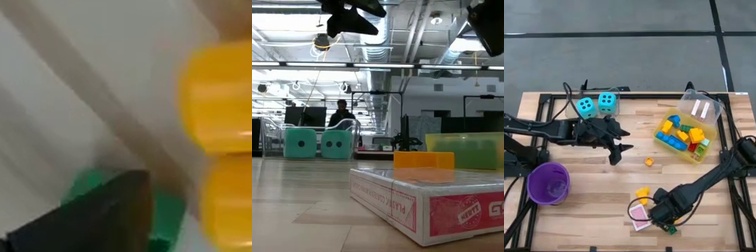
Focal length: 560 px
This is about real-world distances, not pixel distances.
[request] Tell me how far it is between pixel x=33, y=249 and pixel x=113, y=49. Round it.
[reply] approx. 0.09 m
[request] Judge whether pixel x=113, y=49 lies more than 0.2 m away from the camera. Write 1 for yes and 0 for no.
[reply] 0
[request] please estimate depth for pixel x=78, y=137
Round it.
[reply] approx. 0.17 m
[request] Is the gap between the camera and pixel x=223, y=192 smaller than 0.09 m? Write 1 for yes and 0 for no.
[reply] 0
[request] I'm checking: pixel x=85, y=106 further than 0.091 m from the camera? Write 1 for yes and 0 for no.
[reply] 1
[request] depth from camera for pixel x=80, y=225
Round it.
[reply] approx. 0.08 m
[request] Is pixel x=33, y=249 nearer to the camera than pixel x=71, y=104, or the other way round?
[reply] pixel x=33, y=249
